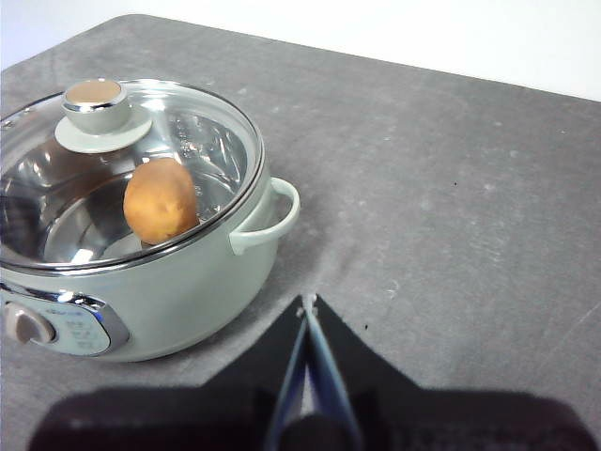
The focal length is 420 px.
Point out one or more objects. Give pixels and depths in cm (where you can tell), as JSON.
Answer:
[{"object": "potato", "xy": [161, 199], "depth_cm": 36.5}, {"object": "pot", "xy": [179, 283], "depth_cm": 30.0}, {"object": "seated lid", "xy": [132, 169]}]

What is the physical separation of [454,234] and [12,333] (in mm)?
411

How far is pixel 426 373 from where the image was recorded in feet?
1.180

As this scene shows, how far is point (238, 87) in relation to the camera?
2.317 ft

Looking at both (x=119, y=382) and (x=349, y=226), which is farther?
(x=349, y=226)

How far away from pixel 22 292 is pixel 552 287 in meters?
0.449

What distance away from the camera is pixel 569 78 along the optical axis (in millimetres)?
657

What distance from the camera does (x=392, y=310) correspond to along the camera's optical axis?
0.403 meters

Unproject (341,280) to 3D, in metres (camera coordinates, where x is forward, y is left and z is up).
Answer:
(0.429, -0.034, -0.057)

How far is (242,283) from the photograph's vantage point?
1.159ft

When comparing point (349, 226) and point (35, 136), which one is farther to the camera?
point (349, 226)

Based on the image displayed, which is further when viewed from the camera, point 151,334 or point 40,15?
point 40,15

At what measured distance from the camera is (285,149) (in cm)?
58.5

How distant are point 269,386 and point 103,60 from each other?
2.842ft

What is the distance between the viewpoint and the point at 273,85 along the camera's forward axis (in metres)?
0.712

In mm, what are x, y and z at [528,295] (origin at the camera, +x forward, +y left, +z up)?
(411, -213, -69)

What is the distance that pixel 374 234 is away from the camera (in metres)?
0.471

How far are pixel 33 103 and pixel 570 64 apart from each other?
0.708m
